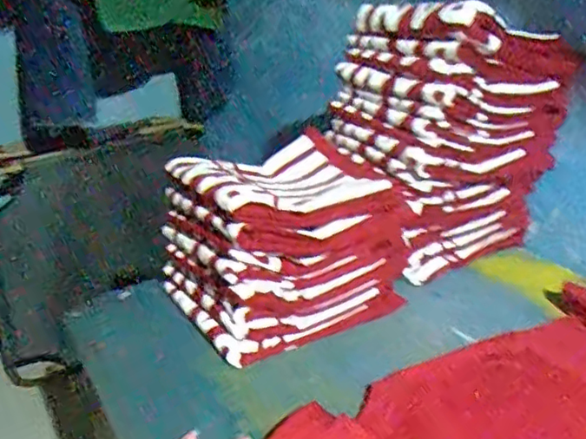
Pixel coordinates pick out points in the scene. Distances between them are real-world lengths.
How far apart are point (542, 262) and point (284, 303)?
441mm

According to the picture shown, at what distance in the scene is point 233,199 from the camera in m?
0.642

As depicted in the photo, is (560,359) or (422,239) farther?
(422,239)

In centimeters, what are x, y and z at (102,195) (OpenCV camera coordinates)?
(-26.0, -3.2, 79.8)

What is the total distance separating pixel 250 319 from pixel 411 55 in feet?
1.313

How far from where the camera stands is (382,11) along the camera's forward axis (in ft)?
2.692

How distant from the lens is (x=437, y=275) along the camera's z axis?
2.874 feet

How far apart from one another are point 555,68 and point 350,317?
0.443 meters

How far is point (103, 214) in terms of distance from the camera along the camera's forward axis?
2.738 ft

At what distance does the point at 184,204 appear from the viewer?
754mm

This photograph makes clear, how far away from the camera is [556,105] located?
85.8cm

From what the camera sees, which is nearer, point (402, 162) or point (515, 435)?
point (515, 435)

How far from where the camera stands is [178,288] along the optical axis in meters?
0.802

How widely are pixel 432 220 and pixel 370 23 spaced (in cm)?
28.3

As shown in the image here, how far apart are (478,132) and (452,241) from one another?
0.165 meters

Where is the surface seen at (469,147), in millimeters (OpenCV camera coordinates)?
(233, -96, 806)

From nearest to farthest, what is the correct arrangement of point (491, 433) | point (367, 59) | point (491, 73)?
1. point (491, 433)
2. point (491, 73)
3. point (367, 59)

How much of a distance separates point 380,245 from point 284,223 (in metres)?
0.158

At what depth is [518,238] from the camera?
3.128 feet

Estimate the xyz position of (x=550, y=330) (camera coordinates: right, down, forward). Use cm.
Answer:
(31.8, 13.7, 75.9)

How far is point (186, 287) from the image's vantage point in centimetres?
78.8

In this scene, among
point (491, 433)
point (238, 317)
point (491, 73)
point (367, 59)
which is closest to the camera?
point (491, 433)

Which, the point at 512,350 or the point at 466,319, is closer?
the point at 512,350
